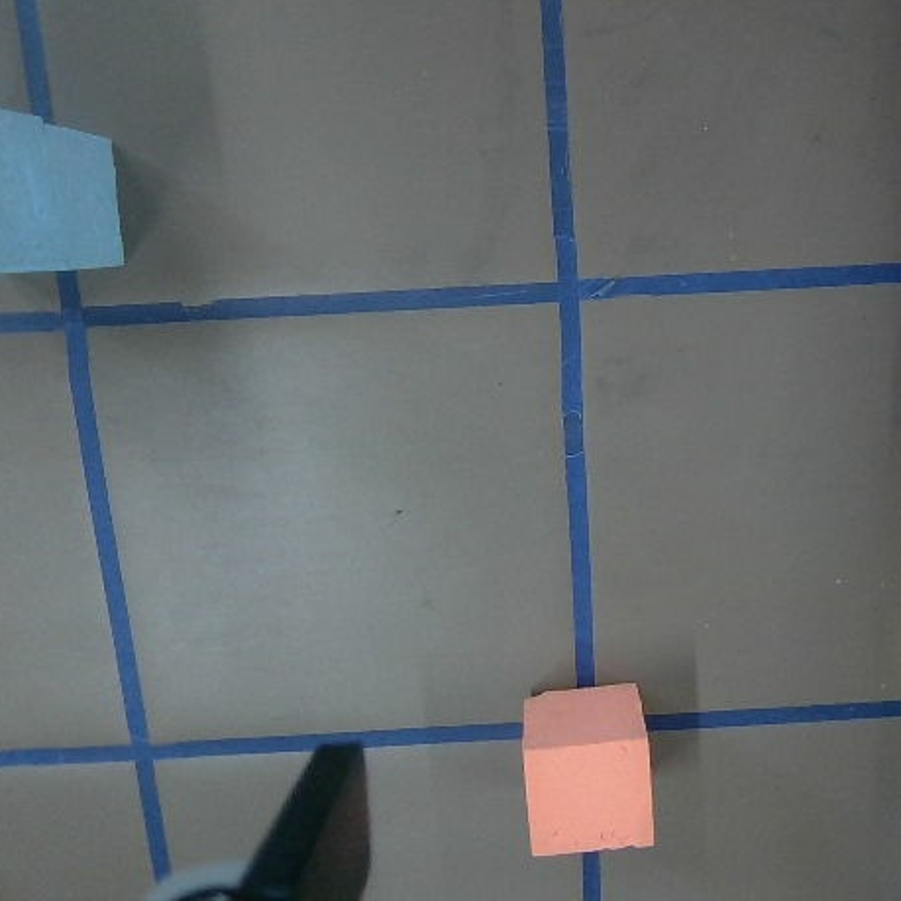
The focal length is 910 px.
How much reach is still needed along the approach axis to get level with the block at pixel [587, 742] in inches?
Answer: 10.5 in
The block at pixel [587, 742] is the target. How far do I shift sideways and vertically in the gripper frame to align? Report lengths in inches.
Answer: left: 0.2 in / down: 4.8 in
